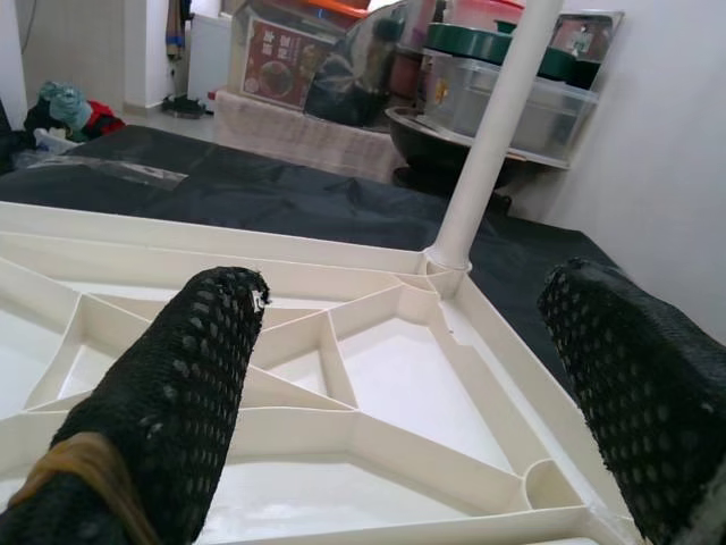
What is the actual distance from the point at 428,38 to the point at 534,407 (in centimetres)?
84.9

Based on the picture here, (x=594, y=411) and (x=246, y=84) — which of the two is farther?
(x=246, y=84)

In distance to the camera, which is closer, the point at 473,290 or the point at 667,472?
the point at 667,472

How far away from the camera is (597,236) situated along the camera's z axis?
0.82 metres

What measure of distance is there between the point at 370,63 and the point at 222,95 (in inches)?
15.18

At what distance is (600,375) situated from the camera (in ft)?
0.26

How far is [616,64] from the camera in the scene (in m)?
0.86

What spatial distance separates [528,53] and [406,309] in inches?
9.74

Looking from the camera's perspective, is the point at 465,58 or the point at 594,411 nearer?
the point at 594,411

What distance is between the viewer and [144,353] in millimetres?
66

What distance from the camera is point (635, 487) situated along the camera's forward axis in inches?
2.85

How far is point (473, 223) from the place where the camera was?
1.523ft

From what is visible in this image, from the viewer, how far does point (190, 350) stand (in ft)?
0.23

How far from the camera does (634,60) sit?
81.5 cm

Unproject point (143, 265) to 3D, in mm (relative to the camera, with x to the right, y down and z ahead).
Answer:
(-182, -2, 375)

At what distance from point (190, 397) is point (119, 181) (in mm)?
560

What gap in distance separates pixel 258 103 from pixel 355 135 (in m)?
0.26

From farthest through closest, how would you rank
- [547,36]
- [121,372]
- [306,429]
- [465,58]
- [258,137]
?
1. [258,137]
2. [465,58]
3. [547,36]
4. [306,429]
5. [121,372]

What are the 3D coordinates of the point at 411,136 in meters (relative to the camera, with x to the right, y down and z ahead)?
(0.091, -0.270, 0.948)

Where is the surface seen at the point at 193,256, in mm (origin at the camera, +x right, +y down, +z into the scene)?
(-147, -10, 390)

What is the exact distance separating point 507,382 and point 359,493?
0.543 ft

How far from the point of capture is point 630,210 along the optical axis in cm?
76.0

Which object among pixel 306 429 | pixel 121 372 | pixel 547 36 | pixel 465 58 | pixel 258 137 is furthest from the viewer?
pixel 258 137
